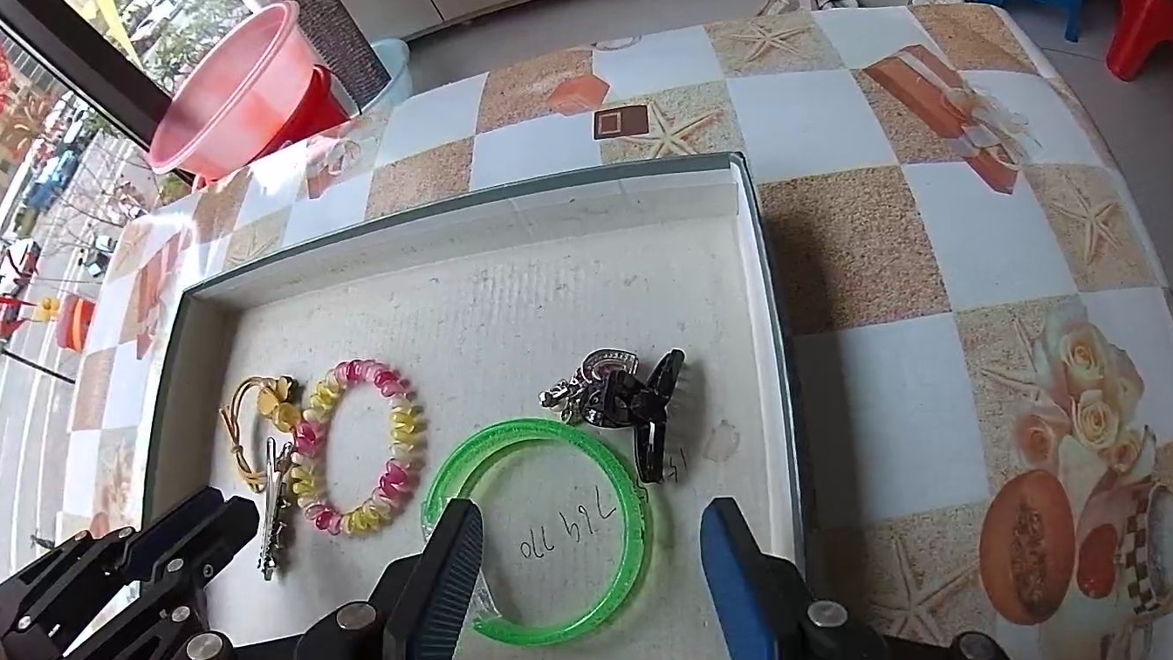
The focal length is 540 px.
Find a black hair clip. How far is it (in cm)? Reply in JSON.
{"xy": [605, 394], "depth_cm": 16.6}
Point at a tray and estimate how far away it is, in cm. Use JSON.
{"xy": [483, 296], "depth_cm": 21.3}
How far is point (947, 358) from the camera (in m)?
0.157
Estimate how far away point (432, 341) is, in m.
0.213
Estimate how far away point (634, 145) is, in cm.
22.3
